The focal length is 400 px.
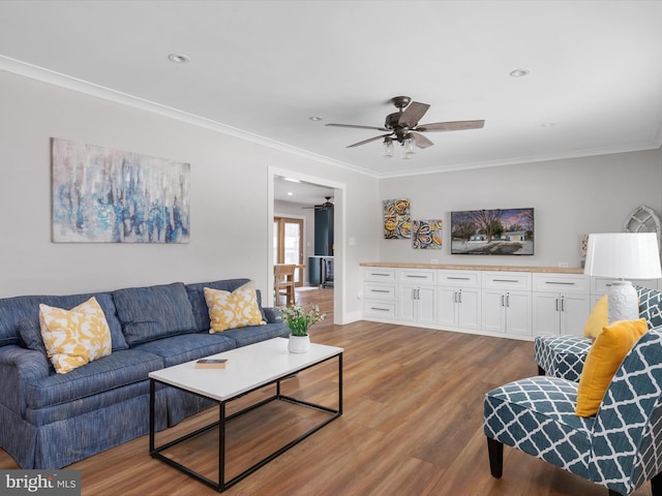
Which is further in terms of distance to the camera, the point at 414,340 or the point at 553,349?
the point at 414,340

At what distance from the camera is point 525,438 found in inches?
76.4

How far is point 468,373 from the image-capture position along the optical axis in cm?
385

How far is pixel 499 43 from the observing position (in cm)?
250

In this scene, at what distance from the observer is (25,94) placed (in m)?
2.81

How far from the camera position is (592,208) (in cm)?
526

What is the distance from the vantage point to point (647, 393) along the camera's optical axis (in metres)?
1.56

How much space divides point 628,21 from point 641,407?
2089 mm

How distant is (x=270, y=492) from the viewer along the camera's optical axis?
6.57ft

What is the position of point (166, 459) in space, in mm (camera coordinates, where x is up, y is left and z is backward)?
(-1212, 945, -2275)

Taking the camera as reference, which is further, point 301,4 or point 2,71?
point 2,71

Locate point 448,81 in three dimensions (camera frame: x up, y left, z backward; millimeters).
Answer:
(1288, -905, -3062)

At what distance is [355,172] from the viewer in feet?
21.0

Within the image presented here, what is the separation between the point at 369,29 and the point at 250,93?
1.31m

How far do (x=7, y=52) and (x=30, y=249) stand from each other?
1.31 m

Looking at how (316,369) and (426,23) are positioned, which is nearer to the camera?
(426,23)

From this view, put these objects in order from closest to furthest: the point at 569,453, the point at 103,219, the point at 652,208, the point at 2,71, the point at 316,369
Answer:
the point at 569,453, the point at 2,71, the point at 103,219, the point at 316,369, the point at 652,208

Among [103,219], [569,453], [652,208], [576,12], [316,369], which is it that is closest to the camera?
[569,453]

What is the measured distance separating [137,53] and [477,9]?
2115 millimetres

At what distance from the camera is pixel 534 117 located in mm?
3908

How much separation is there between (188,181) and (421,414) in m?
2.94

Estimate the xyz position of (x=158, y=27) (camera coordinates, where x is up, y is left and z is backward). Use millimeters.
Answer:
(1284, 1001, -2309)

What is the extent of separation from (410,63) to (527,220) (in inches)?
150
